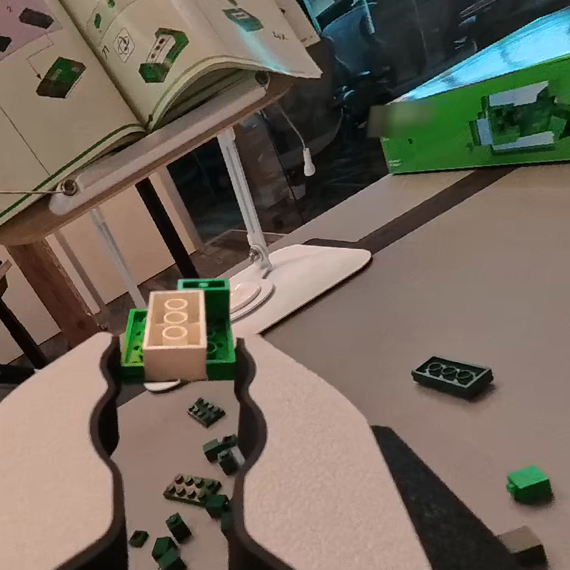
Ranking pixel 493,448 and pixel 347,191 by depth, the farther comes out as pixel 347,191.
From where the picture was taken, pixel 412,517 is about 7.6 cm away.
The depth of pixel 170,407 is 33.5 cm.
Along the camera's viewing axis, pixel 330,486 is 7.9 cm out.
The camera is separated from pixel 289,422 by 9.3 cm.
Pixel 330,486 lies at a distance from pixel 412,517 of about 1.3 cm.
